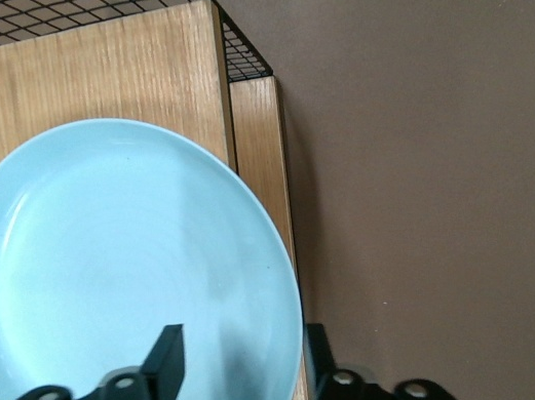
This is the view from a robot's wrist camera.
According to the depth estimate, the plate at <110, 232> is 20 centimeters from the camera.
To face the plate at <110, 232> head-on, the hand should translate 7 centimeters left and 4 centimeters up.
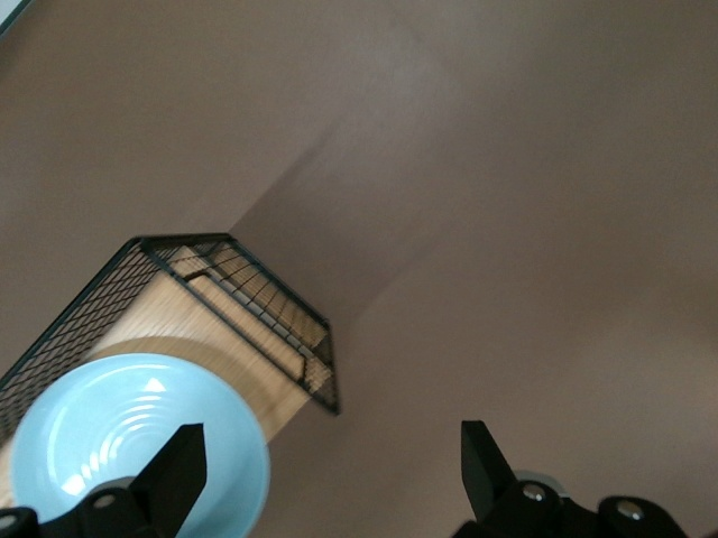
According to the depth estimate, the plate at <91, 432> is 32 centimeters from the camera.
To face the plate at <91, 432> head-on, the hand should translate 19 centimeters left and 8 centimeters down.
